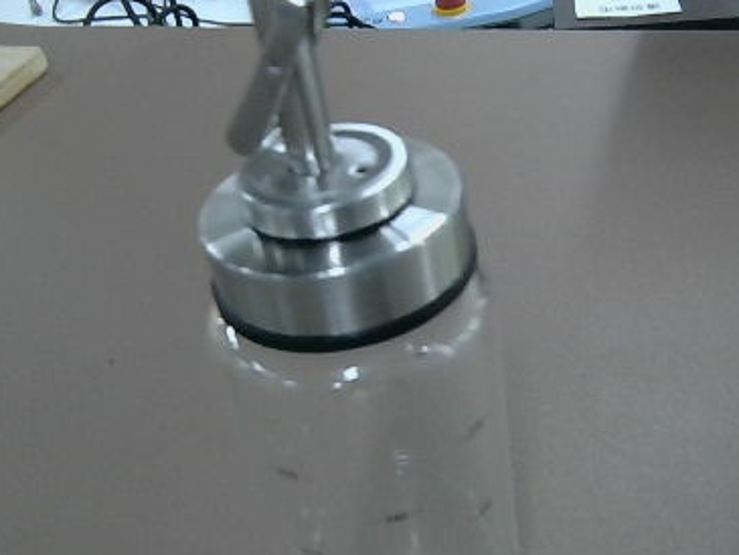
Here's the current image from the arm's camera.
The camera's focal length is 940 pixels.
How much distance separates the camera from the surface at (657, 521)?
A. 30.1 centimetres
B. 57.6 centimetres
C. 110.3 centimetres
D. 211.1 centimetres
A
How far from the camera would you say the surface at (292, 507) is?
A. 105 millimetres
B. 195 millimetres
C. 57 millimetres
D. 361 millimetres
B
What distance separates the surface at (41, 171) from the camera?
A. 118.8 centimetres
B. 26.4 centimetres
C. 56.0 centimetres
C
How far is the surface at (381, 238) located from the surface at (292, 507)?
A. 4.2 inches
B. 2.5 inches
B
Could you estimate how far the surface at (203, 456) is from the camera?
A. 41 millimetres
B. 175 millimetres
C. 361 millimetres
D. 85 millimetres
C
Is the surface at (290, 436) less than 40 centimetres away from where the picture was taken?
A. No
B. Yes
B
